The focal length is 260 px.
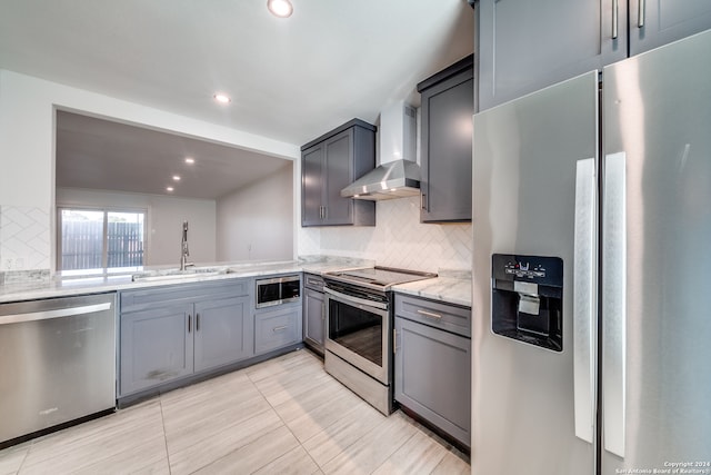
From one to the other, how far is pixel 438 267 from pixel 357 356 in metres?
1.03

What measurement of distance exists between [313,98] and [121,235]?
288 inches

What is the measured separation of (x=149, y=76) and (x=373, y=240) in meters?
2.40

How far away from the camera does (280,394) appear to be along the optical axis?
2102mm

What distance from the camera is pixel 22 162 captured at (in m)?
1.95

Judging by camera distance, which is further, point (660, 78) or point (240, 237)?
point (240, 237)

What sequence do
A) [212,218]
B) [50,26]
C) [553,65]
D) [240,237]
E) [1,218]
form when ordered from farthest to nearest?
[212,218] → [240,237] → [1,218] → [50,26] → [553,65]

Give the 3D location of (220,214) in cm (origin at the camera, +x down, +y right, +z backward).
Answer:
(-72, -417, -796)

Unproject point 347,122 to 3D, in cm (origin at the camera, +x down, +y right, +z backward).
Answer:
(-123, -9, -278)

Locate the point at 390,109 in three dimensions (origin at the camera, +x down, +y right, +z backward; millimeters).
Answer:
(-1213, 332, -2447)

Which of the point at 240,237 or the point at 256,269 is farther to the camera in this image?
the point at 240,237

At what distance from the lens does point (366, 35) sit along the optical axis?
1554mm

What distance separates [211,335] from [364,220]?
1.83m

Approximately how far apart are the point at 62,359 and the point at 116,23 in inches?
82.9

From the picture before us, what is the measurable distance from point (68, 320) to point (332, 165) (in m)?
2.50

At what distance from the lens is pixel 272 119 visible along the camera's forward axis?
8.84 ft

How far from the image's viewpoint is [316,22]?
1466 millimetres

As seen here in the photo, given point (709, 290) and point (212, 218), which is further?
point (212, 218)

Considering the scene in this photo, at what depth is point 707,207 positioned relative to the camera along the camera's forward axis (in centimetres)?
72

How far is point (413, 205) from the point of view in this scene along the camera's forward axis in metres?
2.53

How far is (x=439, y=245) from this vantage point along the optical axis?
2.31m

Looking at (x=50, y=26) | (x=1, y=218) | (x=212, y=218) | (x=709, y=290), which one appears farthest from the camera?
(x=212, y=218)

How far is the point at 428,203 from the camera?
6.57ft
